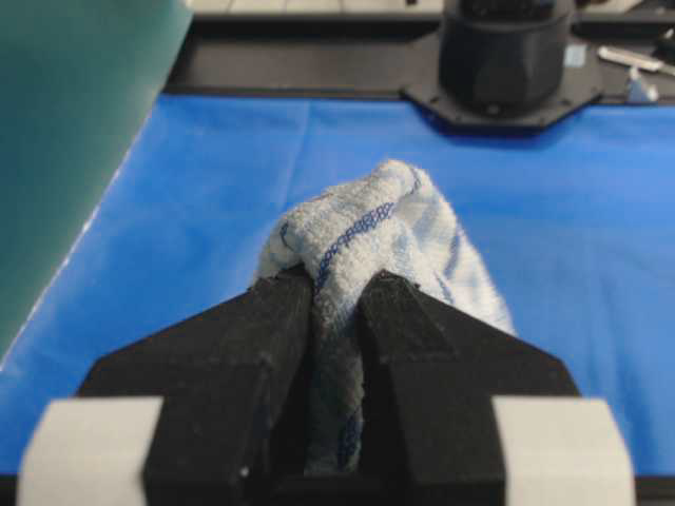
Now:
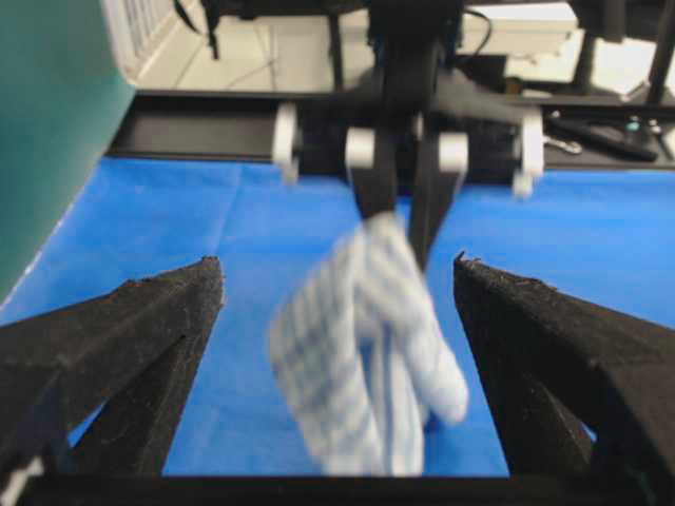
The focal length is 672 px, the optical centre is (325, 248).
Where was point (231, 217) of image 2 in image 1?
[299, 164]
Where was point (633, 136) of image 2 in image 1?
out of view
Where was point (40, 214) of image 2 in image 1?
[96, 164]
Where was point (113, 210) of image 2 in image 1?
[172, 156]
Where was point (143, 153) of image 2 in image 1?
[204, 89]
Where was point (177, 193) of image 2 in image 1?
[240, 135]
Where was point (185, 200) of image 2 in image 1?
[248, 144]
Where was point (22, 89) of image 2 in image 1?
[69, 26]
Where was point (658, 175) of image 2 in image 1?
out of view
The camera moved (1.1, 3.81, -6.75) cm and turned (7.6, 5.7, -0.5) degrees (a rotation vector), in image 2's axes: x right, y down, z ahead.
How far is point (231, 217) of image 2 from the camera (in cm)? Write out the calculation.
Match in image 1: (299, 164)
Lens distortion: small
Corrected for the turn = (299, 164) rotated by (-7.6, -5.7, 0.5) degrees = (232, 253)
Parallax in y = 253 - 217 = 36 px
Pixels from centre = 253 - 248 = 5 px
Depth = (focal length · move down - pixels from centre · move ahead) / parallax = (672 · 3.81 - 5 · (-6.75)) / 36 = (2560.32 - (-33.75)) / 36 = 2594.07 / 36 = 72.1 cm
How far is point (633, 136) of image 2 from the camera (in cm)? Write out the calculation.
Match in image 1: out of view, so can't triangulate
Estimated depth ≈ 87.0 cm
